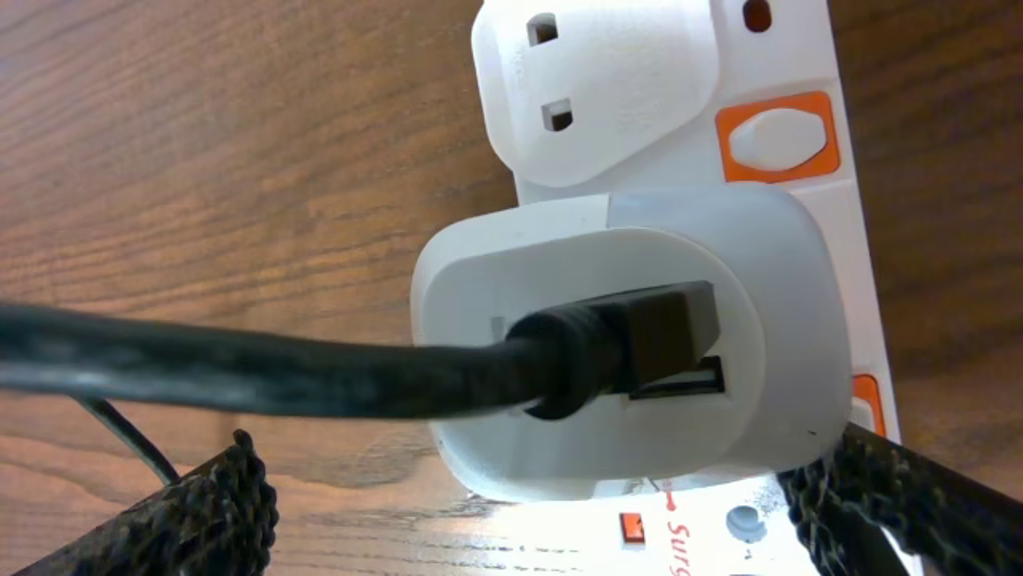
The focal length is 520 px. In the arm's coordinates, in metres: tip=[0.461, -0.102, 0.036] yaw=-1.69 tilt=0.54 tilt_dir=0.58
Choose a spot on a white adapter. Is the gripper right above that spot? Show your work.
White adapter: pixel (520, 261)
Going straight down, the gripper lands at: (505, 476)
Offset right in the picture ≈ 0.007 m
Offset up in the picture ≈ 0.039 m
Picture right, in the arm's axes = (cos(yaw), sin(yaw)) = (cos(-1.69), sin(-1.69)) = (-0.119, -0.993)
Picture up, in the arm's axes = (-sin(yaw), cos(yaw)) = (0.993, -0.119)
Move = offset right × picture right + offset up × picture up = 0.007 × (-0.119, -0.993) + 0.039 × (0.993, -0.119) = (0.038, -0.012) m
Target = tip + move = (0.461, -0.102) + (0.038, -0.012) = (0.499, -0.114) m
Distance to move = √(0.038² + (-0.012)²) = 0.040 m
Lined up (within 0.02 m)? 0.040 ≥ 0.02, so no
